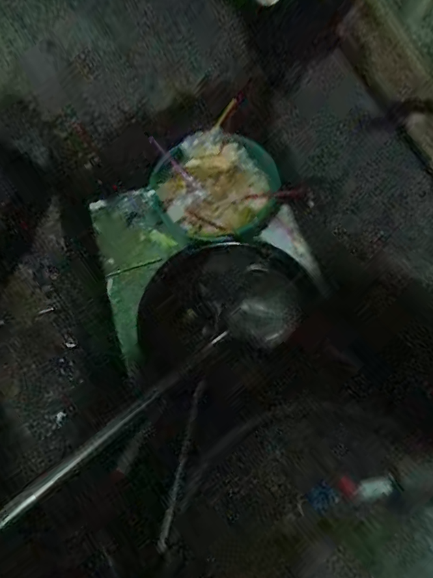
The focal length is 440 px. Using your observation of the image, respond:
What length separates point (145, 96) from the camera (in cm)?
74.0

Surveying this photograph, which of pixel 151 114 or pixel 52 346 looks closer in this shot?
pixel 52 346

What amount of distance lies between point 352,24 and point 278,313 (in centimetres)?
49.3

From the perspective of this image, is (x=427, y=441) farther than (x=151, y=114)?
No

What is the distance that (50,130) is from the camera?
0.638 meters

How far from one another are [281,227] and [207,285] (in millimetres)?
207

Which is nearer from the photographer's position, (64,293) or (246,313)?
(64,293)

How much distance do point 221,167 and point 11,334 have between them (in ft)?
1.558

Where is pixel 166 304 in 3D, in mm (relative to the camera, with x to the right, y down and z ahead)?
(-83, 25, 730)

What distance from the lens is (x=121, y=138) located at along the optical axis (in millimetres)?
756

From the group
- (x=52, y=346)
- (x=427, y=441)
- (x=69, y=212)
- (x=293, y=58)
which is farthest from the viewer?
(x=293, y=58)

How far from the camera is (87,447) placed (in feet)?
1.711

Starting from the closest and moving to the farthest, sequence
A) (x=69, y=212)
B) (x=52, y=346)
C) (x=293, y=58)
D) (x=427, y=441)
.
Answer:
(x=427, y=441)
(x=52, y=346)
(x=69, y=212)
(x=293, y=58)

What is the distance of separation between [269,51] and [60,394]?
2.170 ft

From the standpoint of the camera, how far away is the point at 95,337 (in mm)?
681

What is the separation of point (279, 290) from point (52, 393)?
38.1 centimetres

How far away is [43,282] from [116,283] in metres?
0.279

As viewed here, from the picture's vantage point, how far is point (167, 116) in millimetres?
781

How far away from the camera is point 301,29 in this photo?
0.748 metres

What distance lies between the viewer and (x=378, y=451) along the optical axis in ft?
1.810

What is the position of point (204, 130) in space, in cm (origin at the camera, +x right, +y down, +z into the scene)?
(-2.2, -29.3, 82.0)

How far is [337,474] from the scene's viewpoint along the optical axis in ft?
1.797

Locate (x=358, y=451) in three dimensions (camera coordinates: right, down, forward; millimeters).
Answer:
(178, 204, 555)
